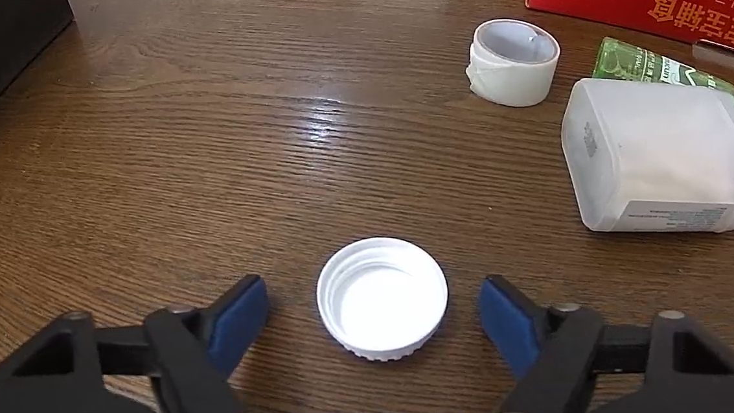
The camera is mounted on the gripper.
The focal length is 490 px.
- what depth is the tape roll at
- 21.9 centimetres.
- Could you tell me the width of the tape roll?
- 4.3 centimetres.
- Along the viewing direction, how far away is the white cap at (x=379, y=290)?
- 15.2 centimetres.
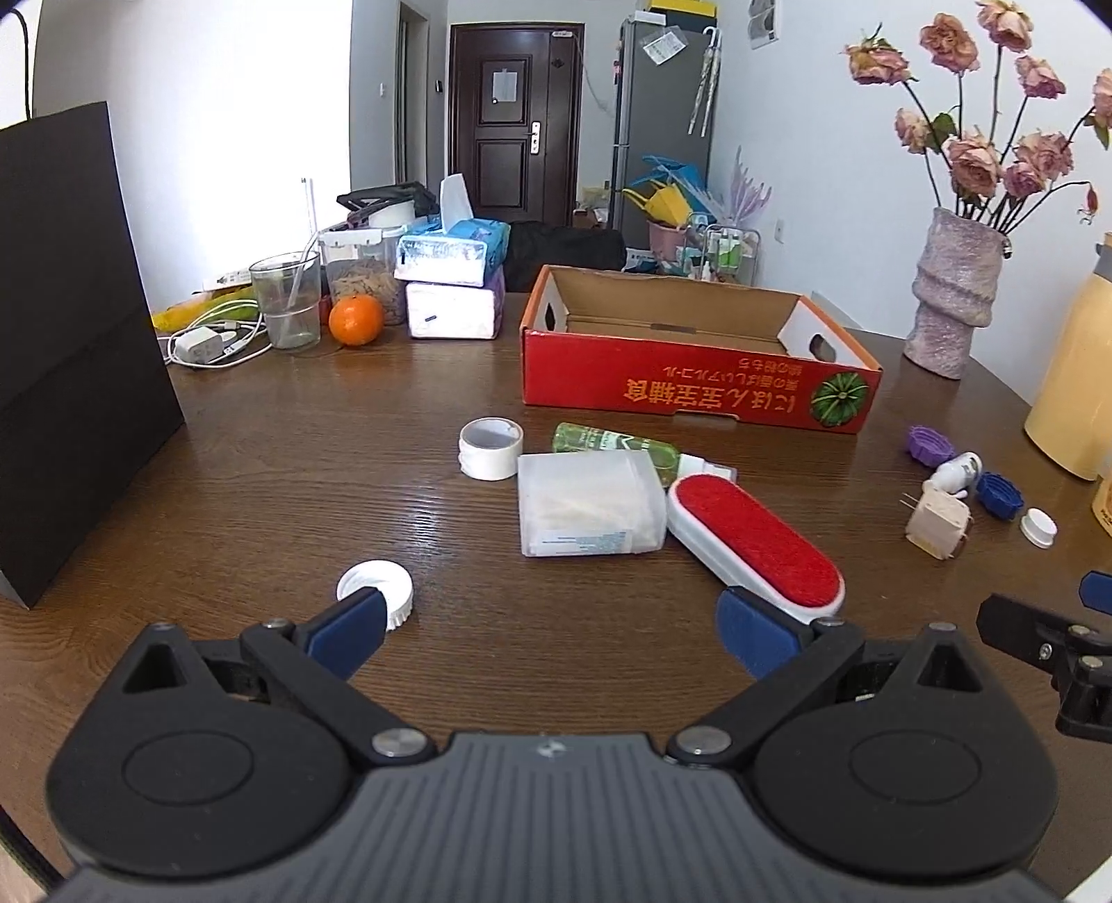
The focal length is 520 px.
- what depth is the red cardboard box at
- 40.2 centimetres.
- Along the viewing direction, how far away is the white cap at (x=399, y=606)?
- 25.1 centimetres.
